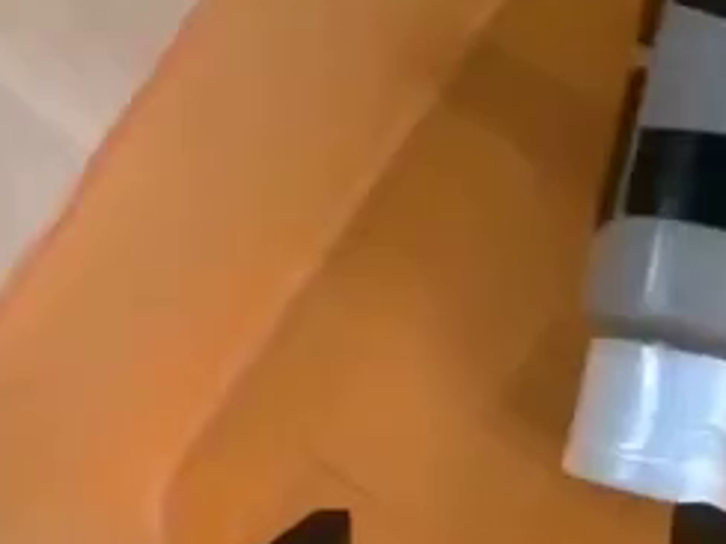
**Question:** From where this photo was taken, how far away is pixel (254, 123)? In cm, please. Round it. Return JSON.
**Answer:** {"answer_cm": 19}

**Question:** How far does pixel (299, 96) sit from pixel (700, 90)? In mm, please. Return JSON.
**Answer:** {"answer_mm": 75}

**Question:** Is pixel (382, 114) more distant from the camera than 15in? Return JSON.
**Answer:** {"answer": false}

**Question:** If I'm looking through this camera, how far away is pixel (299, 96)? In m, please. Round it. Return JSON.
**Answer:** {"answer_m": 0.18}

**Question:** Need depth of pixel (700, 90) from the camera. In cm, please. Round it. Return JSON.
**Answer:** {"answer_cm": 14}

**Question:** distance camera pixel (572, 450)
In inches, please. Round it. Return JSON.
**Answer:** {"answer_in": 6}

